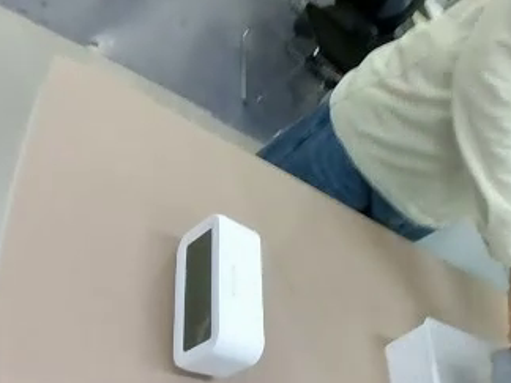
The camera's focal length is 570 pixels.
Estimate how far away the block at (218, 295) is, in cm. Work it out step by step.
True span ≈ 14.2 cm
Endpoints: (218, 215), (218, 377)
Span in pixels = 377 - 215 = 162 px
Depth = focal length * true span / span in pixels = 570 * 14.2 / 162 = 50.0 cm
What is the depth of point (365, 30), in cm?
242.9
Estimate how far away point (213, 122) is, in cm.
215.6
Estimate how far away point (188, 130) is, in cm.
62.9
